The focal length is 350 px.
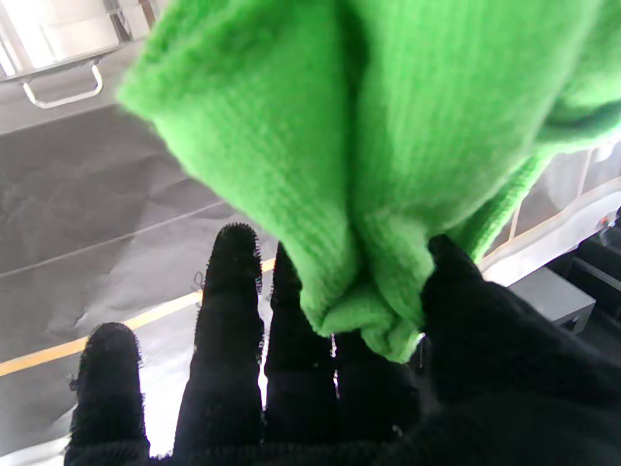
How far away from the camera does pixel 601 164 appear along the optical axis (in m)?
1.055

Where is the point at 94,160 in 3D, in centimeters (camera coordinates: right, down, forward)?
(-28.6, -9.6, 45.8)

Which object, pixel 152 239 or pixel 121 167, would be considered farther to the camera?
pixel 152 239

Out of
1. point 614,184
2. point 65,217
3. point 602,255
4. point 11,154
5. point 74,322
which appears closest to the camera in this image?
point 11,154

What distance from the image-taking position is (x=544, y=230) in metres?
1.032

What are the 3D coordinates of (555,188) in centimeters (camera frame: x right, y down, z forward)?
(66.4, -12.0, 98.2)

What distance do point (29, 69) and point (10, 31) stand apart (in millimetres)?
41

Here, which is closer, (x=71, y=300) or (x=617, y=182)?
(x=71, y=300)

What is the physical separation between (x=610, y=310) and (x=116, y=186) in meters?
2.957

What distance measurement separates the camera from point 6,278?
0.473m

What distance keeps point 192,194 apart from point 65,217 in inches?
6.75

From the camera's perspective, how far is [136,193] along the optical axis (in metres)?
0.492

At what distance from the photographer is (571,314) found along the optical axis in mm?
2369

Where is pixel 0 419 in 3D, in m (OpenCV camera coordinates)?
(-0.500, 0.302, 0.539)

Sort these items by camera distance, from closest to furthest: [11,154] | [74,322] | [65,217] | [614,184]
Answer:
[11,154], [65,217], [74,322], [614,184]

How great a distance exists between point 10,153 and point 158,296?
0.276m

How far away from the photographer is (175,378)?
0.629 metres

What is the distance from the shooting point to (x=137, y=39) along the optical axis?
425 millimetres

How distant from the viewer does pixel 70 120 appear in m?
0.432

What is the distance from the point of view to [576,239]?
1156 millimetres

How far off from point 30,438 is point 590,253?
3.110 metres

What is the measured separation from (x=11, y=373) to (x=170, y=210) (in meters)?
0.358
